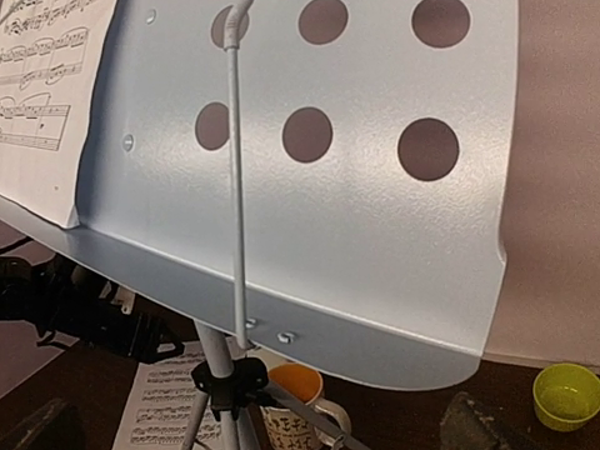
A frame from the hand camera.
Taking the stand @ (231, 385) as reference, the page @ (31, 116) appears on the left side in the photo.
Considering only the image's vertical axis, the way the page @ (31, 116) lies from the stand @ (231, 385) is up.
